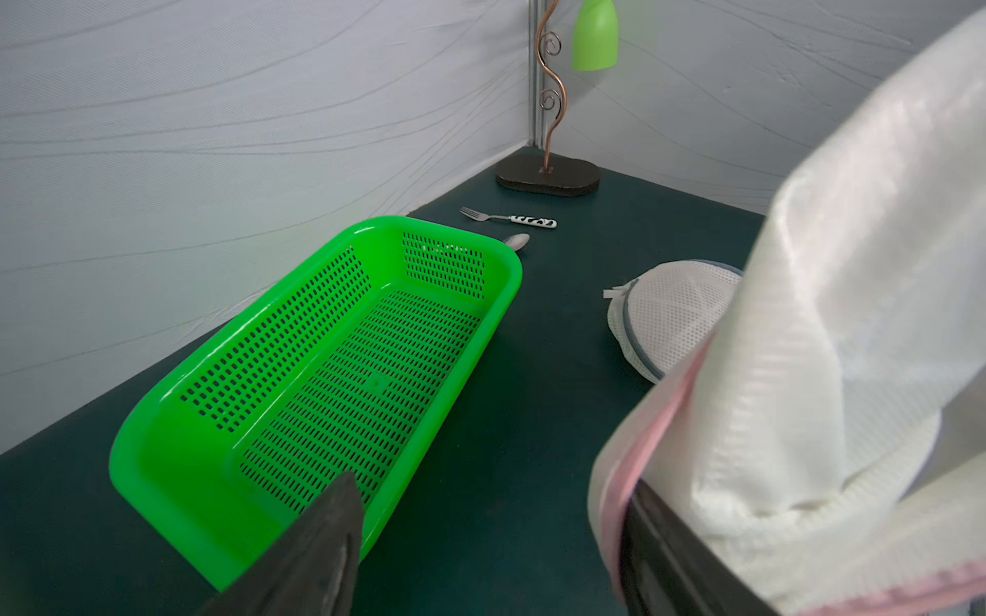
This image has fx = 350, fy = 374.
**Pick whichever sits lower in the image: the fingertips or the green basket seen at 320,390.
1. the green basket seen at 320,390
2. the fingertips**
2

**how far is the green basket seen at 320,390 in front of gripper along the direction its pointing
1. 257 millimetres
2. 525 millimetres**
1

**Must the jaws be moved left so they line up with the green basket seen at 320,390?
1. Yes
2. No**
1

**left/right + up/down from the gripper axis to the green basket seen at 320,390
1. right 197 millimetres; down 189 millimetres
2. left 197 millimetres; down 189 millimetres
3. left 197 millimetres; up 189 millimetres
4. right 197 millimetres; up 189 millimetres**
2

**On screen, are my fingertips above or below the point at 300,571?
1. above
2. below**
1

